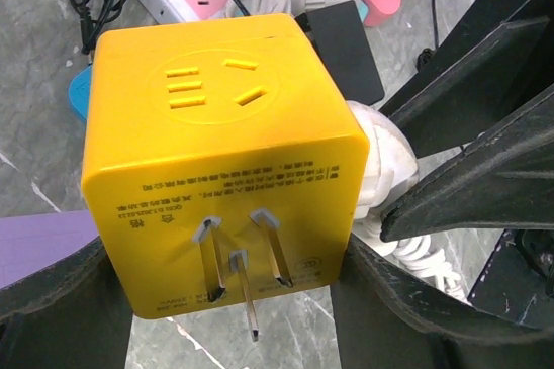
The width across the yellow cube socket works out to 2.3 inches.
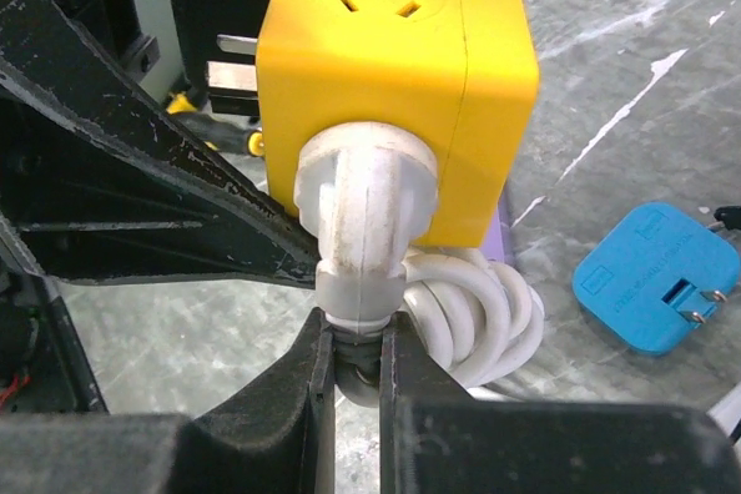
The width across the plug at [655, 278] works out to 2.3 inches.
